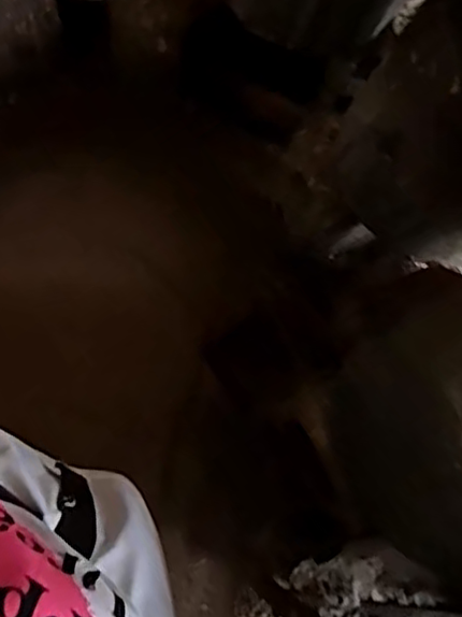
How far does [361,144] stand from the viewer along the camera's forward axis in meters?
1.016

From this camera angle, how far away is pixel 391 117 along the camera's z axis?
88.5 cm

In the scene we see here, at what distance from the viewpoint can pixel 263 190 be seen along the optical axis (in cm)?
141.5

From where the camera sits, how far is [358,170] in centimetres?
104.5

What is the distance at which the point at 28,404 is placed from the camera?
1.489 meters

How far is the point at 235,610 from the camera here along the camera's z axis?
1362 mm

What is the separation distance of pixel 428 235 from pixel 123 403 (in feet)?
2.594

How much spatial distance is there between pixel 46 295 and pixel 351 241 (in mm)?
731

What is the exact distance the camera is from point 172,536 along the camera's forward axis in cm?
136.7

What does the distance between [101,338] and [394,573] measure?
0.749 meters

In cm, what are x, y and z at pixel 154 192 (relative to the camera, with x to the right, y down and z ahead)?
(-18.9, -28.4, 146.0)

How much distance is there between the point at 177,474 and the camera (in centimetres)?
141.2

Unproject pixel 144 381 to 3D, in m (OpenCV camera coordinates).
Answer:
(-0.211, 0.156, 1.489)

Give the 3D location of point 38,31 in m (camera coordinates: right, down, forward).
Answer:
(-0.439, -0.632, 1.271)

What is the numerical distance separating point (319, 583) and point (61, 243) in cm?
87.3

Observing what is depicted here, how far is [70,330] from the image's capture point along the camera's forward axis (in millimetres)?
1504
